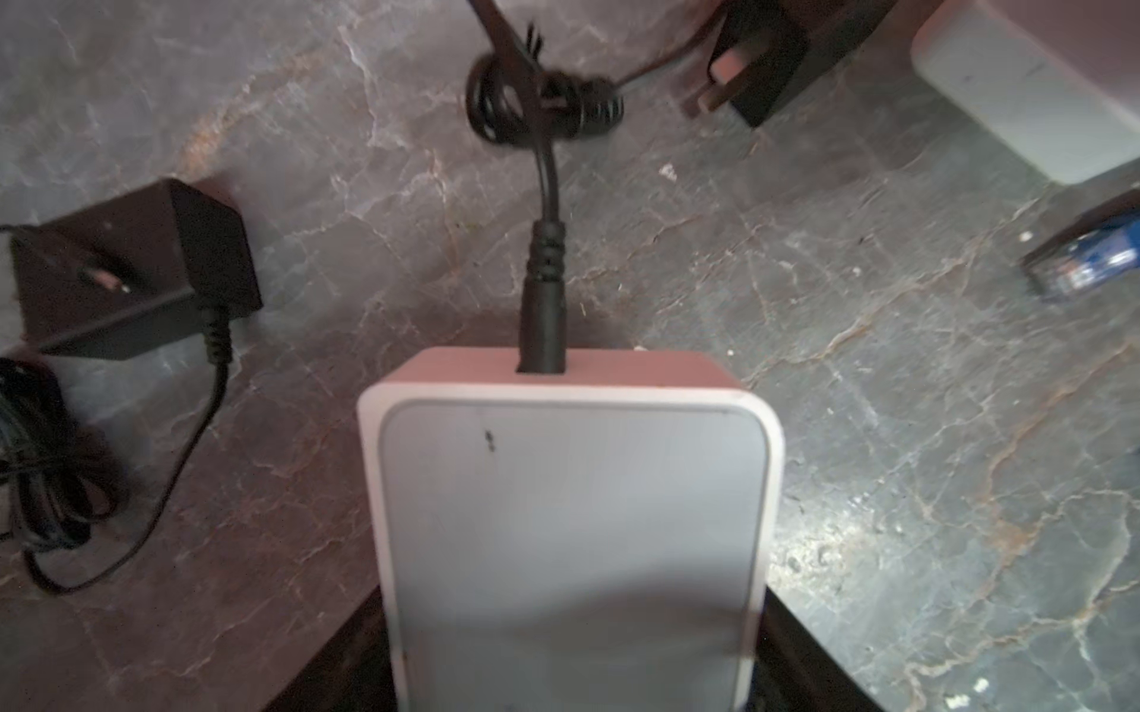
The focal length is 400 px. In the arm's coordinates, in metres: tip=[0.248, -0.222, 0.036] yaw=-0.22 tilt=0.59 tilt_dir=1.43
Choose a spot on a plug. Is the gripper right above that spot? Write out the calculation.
Plug: pixel (542, 309)
Going straight down, the gripper lands at: (562, 585)
Offset right in the picture ≈ -0.002 m
Offset up in the picture ≈ 0.054 m
Picture right, in the arm's axes = (cos(yaw), sin(yaw)) = (cos(-0.22), sin(-0.22)) = (0.976, -0.218)
Picture up, in the arm's axes = (-sin(yaw), cos(yaw)) = (0.218, 0.976)
Move = offset right × picture right + offset up × picture up = -0.002 × (0.976, -0.218) + 0.054 × (0.218, 0.976) = (0.010, 0.053) m
Goal = tip + move = (0.248, -0.222) + (0.010, 0.053) = (0.258, -0.169) m
Distance to move = √(0.010² + 0.053²) = 0.054 m
Lined up (within 0.02 m)? 0.054 ≥ 0.02, so no
